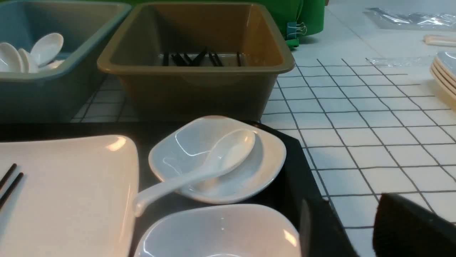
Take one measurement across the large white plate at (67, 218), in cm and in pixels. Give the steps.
Physical size ≈ 12.1 cm
Edges: (10, 196), (134, 196)
Size in pixels = 134 - 10 = 124 px
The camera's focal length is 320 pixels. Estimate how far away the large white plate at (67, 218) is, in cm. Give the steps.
Depth = focal length * physical size / size in pixels = 320 * 12.1 / 124 = 31.2 cm
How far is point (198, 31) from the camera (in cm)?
60.8
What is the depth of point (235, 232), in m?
0.269
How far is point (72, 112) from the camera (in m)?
0.433
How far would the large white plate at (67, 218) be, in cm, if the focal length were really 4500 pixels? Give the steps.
Depth = focal length * physical size / size in pixels = 4500 * 12.1 / 124 = 439.1 cm
